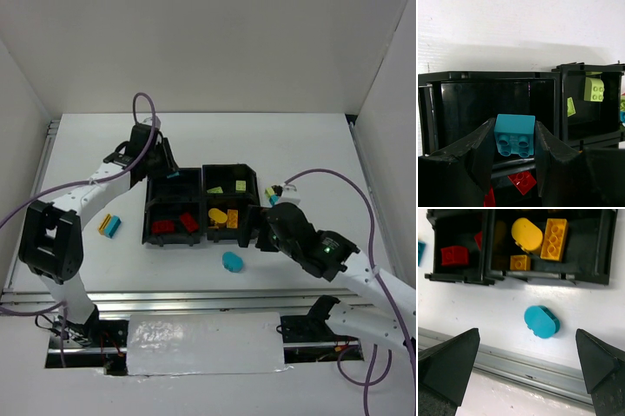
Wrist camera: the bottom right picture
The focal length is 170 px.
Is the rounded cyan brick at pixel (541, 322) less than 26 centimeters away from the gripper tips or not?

Yes.

